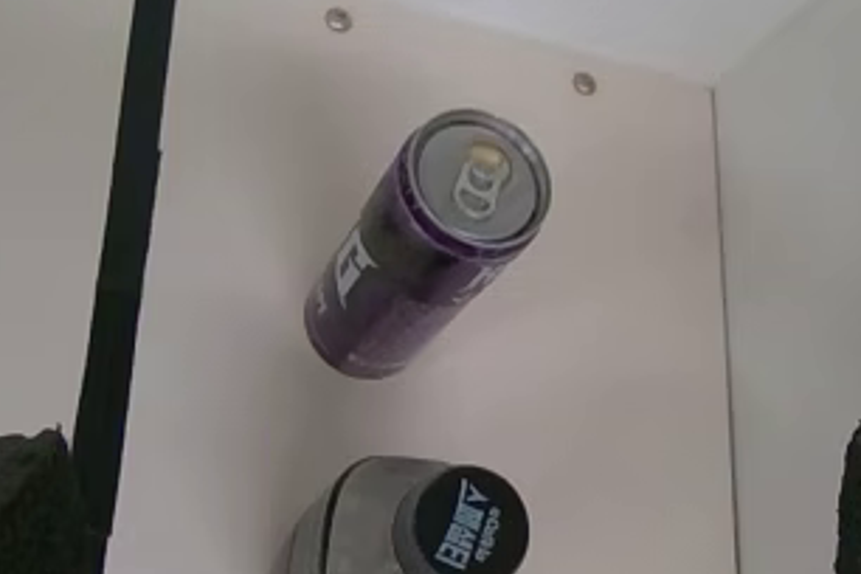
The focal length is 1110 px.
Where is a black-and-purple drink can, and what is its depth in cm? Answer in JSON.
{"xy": [462, 198], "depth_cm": 38.9}
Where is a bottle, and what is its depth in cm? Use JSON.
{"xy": [392, 572], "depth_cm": 35.0}
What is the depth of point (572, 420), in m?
0.554
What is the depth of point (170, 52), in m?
0.522
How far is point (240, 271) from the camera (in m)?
0.505
